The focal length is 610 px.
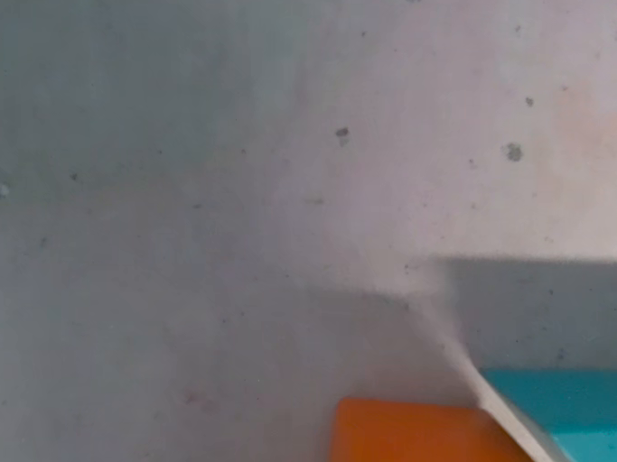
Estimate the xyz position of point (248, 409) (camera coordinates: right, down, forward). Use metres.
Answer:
(-0.010, 0.030, 0.106)

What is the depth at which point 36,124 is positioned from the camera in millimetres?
101

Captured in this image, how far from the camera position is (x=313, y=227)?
104 millimetres

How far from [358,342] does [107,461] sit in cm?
4.6

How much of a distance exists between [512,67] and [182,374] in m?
0.075

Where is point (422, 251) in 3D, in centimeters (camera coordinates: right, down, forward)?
(2.1, 0.4, 10.5)

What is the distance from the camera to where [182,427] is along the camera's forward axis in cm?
10.6

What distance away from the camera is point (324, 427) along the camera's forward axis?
0.352ft

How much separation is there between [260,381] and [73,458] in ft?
0.107

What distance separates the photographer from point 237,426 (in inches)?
4.19

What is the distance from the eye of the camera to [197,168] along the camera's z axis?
0.102 metres

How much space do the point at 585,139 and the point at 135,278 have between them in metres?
0.081

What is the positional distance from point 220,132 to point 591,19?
0.066m

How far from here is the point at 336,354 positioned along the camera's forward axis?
0.106 meters

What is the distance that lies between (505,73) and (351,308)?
46mm

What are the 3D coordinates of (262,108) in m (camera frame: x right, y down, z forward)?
(-0.007, -0.018, 0.102)

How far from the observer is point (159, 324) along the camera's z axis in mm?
104

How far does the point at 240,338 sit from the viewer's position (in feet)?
0.345
